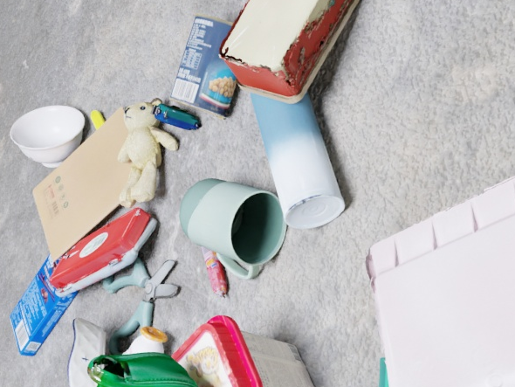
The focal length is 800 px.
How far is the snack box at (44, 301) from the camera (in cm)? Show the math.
Opposite edges: (48, 256), (22, 355)
Actual span ≈ 16.0 cm
Span in the image = √((48 − 22)² + (355 − 256)²) = 102 px
Depth = focal length × actual span ÷ span in the image = 800 × 16.0 ÷ 102 = 125.5 cm
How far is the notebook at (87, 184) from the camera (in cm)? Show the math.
Opposite edges: (122, 109), (52, 259)
Actual span ≈ 24.4 cm
Span in the image = √((122 − 52)² + (259 − 109)²) = 166 px
Depth = focal length × actual span ÷ span in the image = 800 × 24.4 ÷ 166 = 117.6 cm
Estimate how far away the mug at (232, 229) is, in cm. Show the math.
Opposite edges: (180, 225), (286, 225)
Actual span ≈ 12.1 cm
Span in the image = 286 − 180 = 106 px
Depth = focal length × actual span ÷ span in the image = 800 × 12.1 ÷ 106 = 91.3 cm
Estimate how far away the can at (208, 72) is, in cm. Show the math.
Opposite edges: (226, 22), (199, 108)
Actual span ≈ 11.1 cm
Span in the image = √((226 − 199)² + (108 − 22)²) = 90 px
Depth = focal length × actual span ÷ span in the image = 800 × 11.1 ÷ 90 = 98.7 cm
